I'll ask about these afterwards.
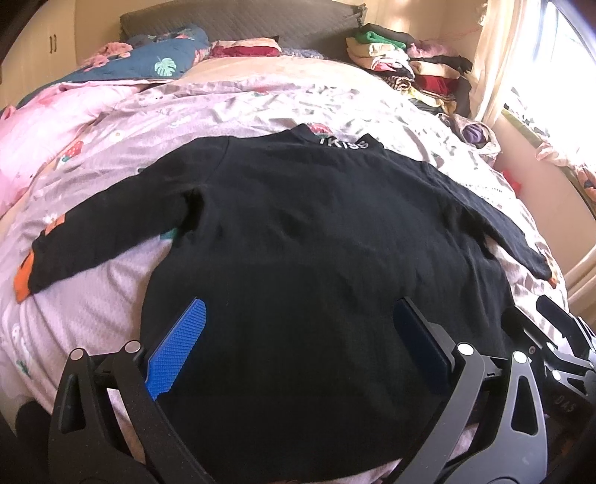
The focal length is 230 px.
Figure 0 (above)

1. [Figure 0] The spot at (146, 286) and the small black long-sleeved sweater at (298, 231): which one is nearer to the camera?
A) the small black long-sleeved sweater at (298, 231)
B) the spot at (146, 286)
B) the spot at (146, 286)
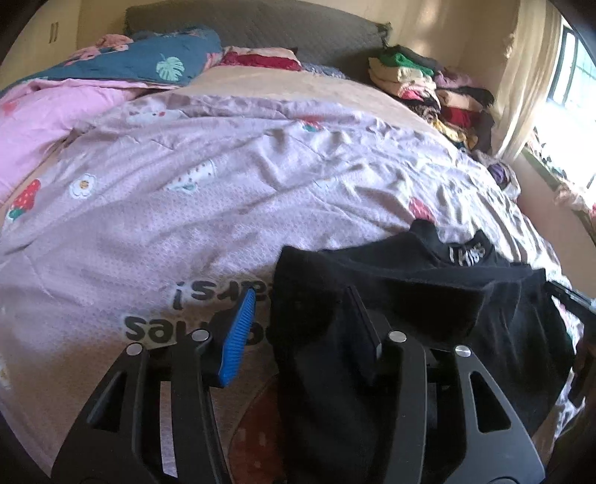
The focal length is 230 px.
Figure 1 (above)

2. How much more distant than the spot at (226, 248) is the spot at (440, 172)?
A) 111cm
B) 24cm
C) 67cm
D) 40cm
B) 24cm
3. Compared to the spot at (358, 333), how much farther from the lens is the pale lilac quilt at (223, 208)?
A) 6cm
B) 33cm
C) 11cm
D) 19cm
C) 11cm
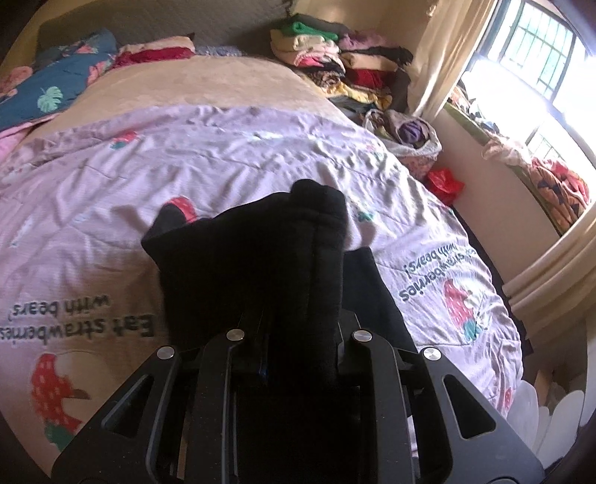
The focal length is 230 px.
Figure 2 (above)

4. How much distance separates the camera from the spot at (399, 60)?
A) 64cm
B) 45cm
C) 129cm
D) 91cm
C) 129cm
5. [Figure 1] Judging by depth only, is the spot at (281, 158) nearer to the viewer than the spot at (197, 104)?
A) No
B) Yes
B) Yes
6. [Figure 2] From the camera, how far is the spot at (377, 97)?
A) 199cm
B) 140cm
B) 140cm
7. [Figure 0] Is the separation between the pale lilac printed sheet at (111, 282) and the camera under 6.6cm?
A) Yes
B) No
B) No
